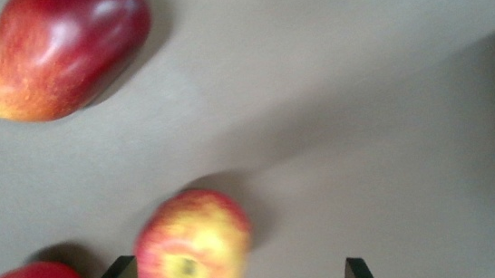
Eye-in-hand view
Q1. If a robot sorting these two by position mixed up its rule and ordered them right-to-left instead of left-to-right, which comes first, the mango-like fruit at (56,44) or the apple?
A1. the apple

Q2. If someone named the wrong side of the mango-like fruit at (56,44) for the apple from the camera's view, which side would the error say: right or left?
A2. left

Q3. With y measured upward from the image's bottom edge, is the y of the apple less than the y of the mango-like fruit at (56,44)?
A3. yes

